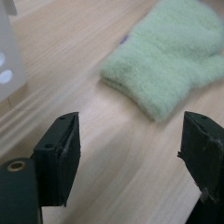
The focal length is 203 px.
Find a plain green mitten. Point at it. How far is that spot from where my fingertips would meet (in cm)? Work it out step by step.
Where the fingertips would meet: at (133, 125), depth: about 11.4 cm
Plain green mitten: at (165, 69), depth: about 14.9 cm
Forward = object depth - fingertip depth = 14.9 - 11.4 = 3.5 cm
Right of the fingertips: about 2.7 cm
Down from the fingertips: about -3.9 cm
Straight-line distance = sqrt(forward^2 + right^2 + down^2) = sqrt(3.5^2 + 2.7^2 + (-3.9)^2) = 5.9 cm
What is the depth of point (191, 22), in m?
0.170
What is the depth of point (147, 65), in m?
0.147
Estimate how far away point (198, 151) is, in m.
0.083
